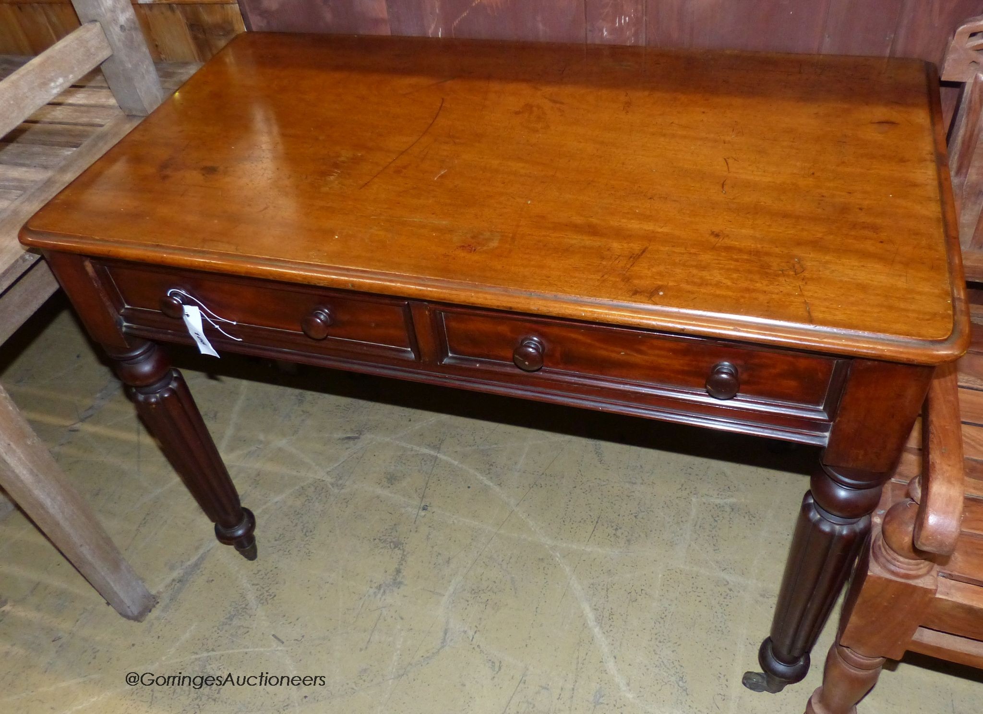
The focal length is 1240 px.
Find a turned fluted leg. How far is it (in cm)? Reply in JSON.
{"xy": [816, 570], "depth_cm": 150.8}
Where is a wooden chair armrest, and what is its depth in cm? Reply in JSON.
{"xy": [942, 466], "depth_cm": 135.2}
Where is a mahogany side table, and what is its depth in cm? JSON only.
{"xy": [544, 247], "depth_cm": 139.5}
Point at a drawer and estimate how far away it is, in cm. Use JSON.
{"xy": [634, 361], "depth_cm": 141.0}
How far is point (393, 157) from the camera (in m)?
1.56
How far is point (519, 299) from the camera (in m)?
1.34
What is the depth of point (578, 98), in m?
1.64
